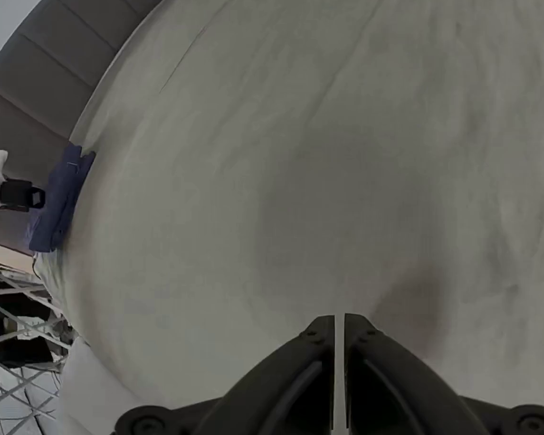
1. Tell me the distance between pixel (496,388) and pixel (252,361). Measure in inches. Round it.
around 5 inches
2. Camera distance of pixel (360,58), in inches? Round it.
around 7 inches
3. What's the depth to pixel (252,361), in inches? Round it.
around 6 inches
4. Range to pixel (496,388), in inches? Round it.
around 3 inches
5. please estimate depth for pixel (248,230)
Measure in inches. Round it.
around 7 inches
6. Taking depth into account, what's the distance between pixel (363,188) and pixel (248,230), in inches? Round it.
around 3 inches
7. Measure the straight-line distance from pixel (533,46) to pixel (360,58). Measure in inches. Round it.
around 5 inches
